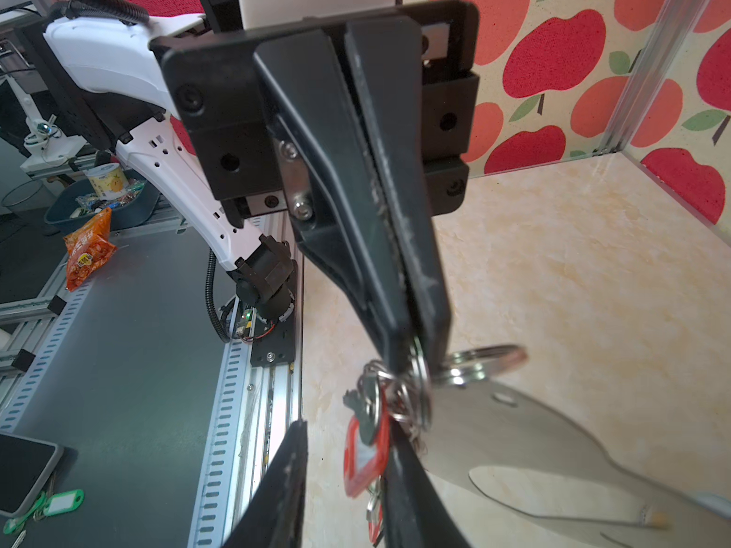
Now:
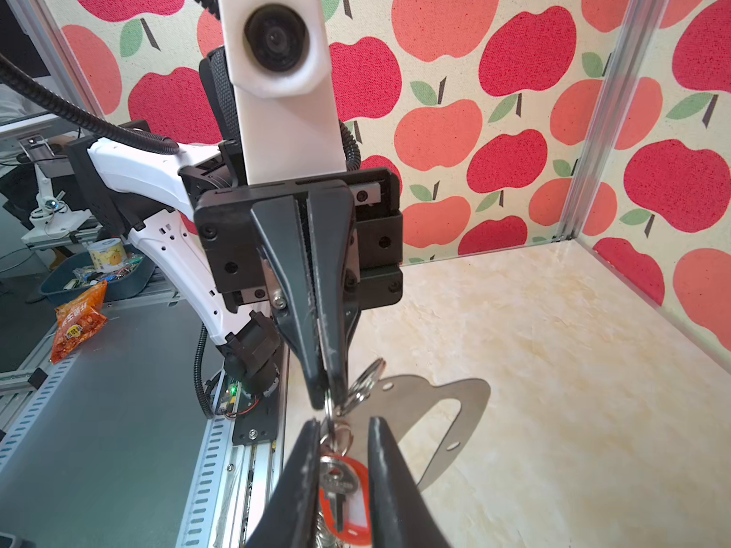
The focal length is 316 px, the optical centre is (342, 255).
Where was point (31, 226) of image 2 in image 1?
[29, 153]
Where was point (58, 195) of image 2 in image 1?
[49, 118]
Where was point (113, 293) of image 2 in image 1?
[119, 221]
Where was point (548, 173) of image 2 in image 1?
[601, 69]
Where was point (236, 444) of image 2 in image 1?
[255, 366]
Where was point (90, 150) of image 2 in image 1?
[47, 35]
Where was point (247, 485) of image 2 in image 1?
[268, 403]
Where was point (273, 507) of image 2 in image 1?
on the gripper
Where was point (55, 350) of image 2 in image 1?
[69, 278]
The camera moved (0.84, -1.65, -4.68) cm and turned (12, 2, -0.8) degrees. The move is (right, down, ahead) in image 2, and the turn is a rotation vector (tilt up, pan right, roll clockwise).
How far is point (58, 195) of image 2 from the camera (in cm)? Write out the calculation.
Same point in image 1: (49, 118)
Lens distortion: small, but non-square pixels can throw off triangulation
Depth by eye ≈ 108.4 cm
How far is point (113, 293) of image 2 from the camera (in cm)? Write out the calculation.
Same point in image 1: (119, 221)
Lens distortion: small
Corrected for the turn = (119, 221) rotated by (-12, -2, 0.8) degrees = (102, 284)
Shift in x = 102 - 113 = -11 px
Pixels from centre = 102 - 342 = -240 px
Depth = (focal length * move right - pixels from centre * move ahead) / shift = (316 * 0.84 - (-240) * (-4.68)) / (-11) = (265.44 - 1123.2) / (-11) = -857.76 / (-11) = 78.0 cm
